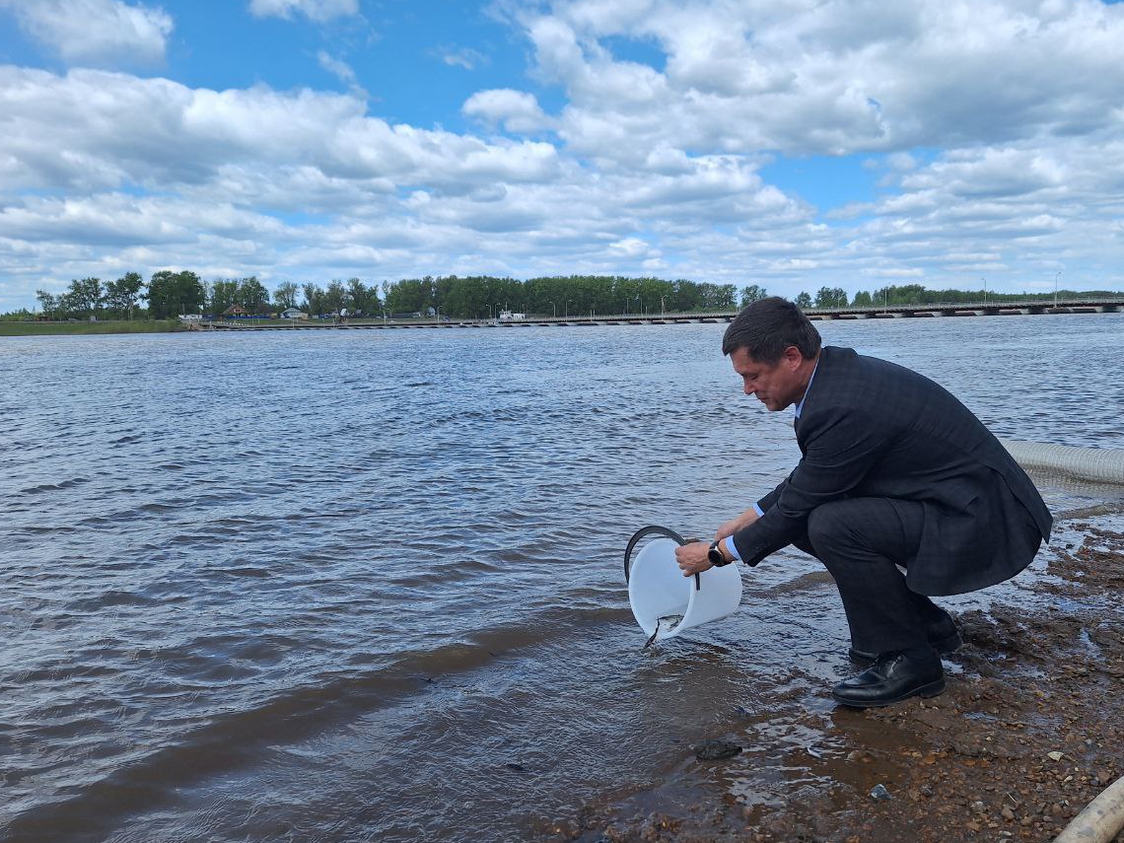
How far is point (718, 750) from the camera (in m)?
3.533
